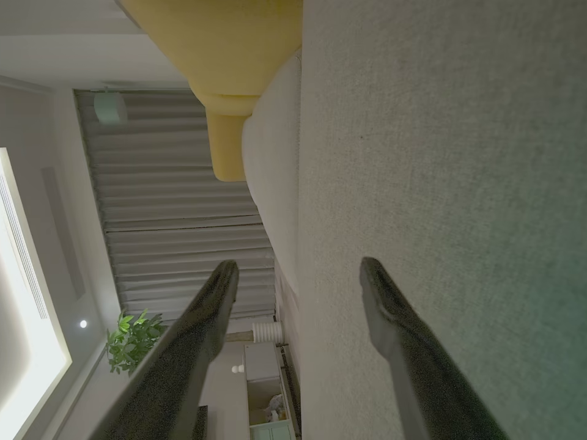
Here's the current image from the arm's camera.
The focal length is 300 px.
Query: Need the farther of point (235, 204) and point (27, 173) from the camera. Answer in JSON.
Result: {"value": "point (235, 204)"}
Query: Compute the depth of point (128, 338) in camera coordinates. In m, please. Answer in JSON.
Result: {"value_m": 3.19}
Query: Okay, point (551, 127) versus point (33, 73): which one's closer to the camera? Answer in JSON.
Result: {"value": "point (551, 127)"}
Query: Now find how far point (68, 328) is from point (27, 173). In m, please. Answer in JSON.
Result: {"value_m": 1.68}
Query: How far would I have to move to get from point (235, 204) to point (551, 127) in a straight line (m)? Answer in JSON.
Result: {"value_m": 3.85}
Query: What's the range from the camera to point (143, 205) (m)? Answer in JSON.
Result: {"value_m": 3.64}
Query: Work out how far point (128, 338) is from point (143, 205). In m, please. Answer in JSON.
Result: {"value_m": 1.53}
